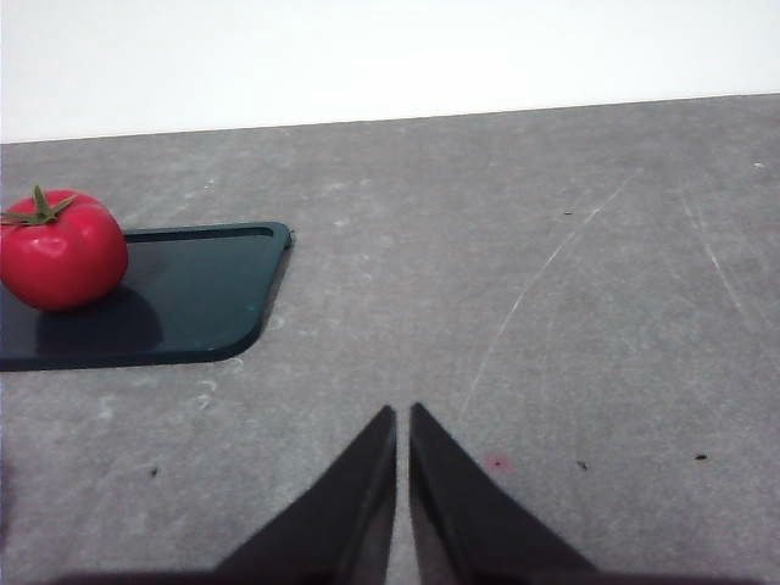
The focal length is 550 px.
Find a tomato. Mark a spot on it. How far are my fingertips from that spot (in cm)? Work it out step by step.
Where the fingertips would meet: pixel (404, 422), depth ≈ 12.3 cm
Tomato: pixel (61, 250), depth ≈ 33.3 cm
Ahead = object depth - fingertip depth = 33.3 - 12.3 = 21.0 cm
Right of the fingertips ≈ -20.5 cm
Down from the fingertips ≈ -5.4 cm
Straight-line distance = sqrt(ahead^2 + right^2 + down^2) = sqrt(21.0^2 + (-20.5)^2 + (-5.4)^2) = 29.8 cm
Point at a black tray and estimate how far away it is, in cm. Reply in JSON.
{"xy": [184, 306], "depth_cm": 36.2}
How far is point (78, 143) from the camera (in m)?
0.685
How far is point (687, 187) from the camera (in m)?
0.476
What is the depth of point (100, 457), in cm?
26.7
